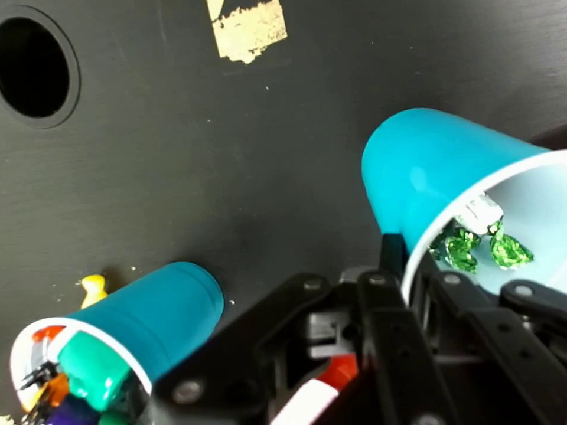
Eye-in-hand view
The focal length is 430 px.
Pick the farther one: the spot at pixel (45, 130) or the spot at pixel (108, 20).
the spot at pixel (45, 130)
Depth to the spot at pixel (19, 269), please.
42.6 centimetres
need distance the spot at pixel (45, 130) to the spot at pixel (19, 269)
14.5 centimetres
